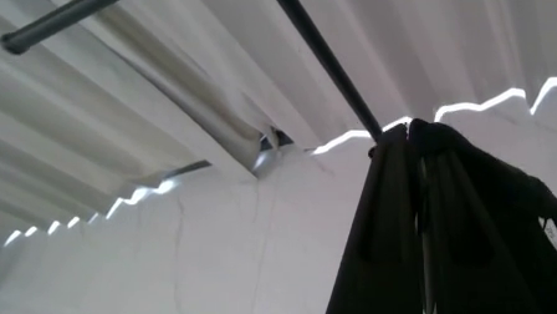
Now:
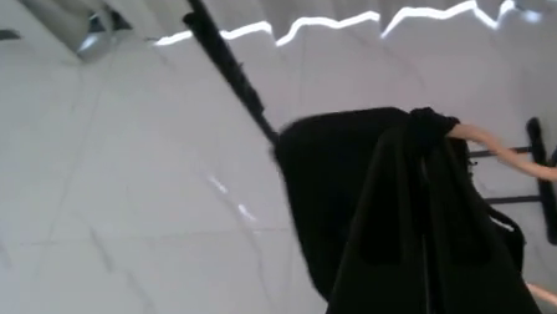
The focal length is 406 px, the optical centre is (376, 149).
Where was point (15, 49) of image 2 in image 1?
[208, 175]
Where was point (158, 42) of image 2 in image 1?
[315, 152]
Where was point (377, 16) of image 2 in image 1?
[521, 92]
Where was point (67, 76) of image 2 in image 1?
[246, 192]
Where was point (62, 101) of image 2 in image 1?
[244, 215]
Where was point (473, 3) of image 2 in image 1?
out of view
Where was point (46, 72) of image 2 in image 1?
[230, 191]
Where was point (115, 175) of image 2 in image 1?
[291, 282]
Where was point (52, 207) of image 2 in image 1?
out of view
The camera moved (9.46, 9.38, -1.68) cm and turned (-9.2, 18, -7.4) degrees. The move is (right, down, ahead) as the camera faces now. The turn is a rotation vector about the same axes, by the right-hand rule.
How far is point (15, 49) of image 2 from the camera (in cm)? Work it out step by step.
Same point in image 1: (208, 175)
Lens distortion: too large to triangulate
Depth by eye ≈ 163.3 cm
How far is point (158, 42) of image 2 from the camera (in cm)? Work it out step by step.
Same point in image 1: (315, 152)
Lens distortion: small
With the camera's turn undone = (315, 152) rotated by (9.2, -18, 7.4) degrees = (176, 65)
Disparity in y = 65 - 42 = 23 px
Pixels from centre = 65 - 149 = -84 px
Depth = (focal length × move down - pixels from centre × move ahead) / disparity = (406 × 9.38 - (-84) × (-1.68)) / 23 = (3808.28 - 141.12) / 23 = 3667.16 / 23 = 159.4 cm
